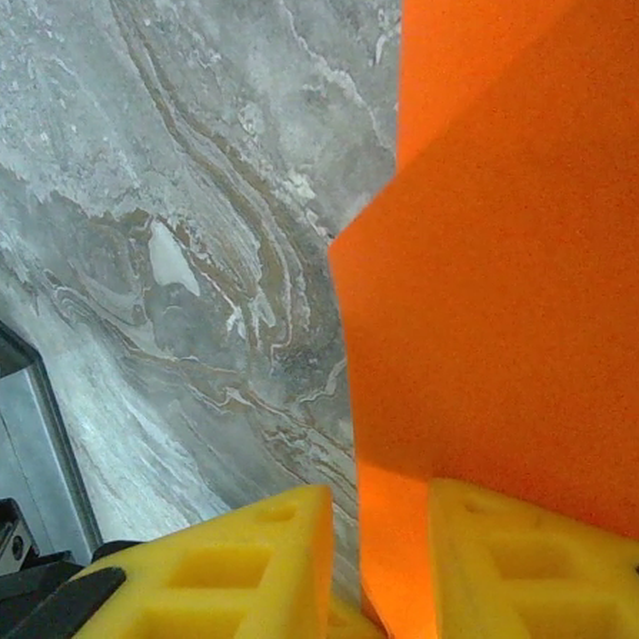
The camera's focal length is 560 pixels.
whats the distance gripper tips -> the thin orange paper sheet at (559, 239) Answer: Approx. 5.5 cm
